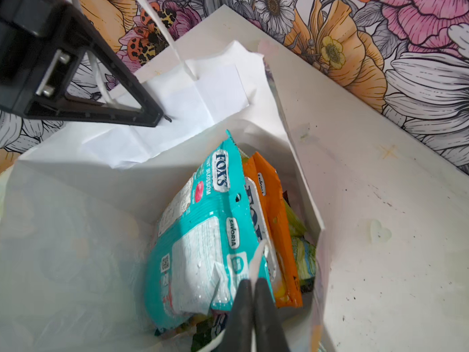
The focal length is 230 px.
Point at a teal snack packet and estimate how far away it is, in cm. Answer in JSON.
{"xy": [202, 254], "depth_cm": 17.9}
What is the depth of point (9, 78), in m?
0.126
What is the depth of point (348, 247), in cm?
35.1
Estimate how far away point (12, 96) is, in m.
0.130
